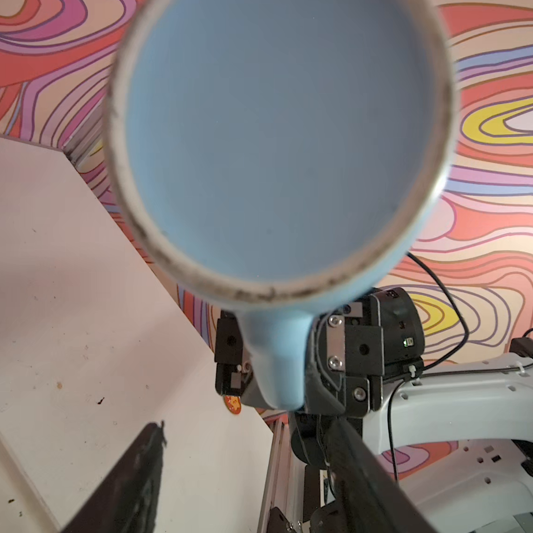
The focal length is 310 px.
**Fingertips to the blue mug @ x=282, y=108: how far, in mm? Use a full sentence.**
The gap between the jaw tips and the blue mug @ x=282, y=108 is about 86 mm.

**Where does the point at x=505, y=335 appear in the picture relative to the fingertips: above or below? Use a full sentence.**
In the picture, the point at x=505, y=335 is above the fingertips.

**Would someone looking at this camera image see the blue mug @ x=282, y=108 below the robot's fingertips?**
No.

